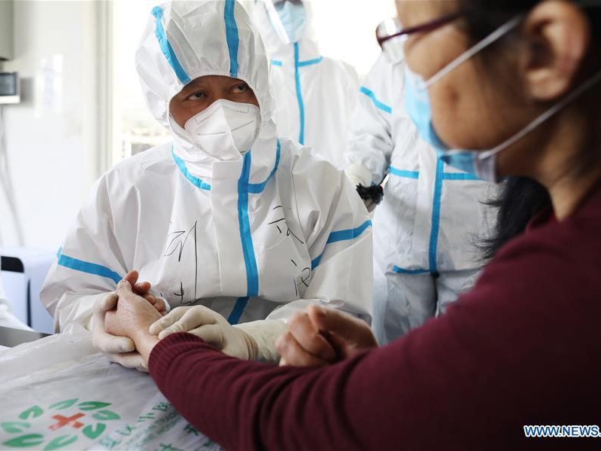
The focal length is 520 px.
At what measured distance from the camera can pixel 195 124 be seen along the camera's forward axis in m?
1.30

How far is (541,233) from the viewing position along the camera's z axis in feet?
1.53

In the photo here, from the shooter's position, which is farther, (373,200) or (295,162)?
(373,200)

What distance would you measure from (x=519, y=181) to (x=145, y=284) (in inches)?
28.4

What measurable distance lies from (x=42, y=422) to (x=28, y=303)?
6.53 feet

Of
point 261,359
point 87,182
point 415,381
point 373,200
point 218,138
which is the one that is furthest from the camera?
point 87,182

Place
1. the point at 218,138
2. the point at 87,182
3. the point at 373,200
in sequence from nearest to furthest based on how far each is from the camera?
the point at 218,138 → the point at 373,200 → the point at 87,182

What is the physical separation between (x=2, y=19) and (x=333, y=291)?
9.43 feet

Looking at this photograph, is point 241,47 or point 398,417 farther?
point 241,47

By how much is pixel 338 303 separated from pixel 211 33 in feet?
2.36

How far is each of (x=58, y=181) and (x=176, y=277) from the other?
2.28 meters

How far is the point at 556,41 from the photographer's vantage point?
0.45 m

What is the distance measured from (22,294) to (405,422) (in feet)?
7.99

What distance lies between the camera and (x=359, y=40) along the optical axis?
2.91m

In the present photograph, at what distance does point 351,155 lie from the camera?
2006mm

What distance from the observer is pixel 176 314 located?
94 cm

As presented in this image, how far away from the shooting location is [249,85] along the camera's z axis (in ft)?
4.40

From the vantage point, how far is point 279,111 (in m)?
2.45

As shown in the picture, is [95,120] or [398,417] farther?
[95,120]

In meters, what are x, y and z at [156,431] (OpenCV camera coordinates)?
(-0.19, 0.27, 0.69)

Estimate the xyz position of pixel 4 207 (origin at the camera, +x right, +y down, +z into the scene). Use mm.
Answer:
(-1852, -113, 3287)

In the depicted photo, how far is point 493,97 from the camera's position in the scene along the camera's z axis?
1.66 ft

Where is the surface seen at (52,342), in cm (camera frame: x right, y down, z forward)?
(-44, 21, 94)
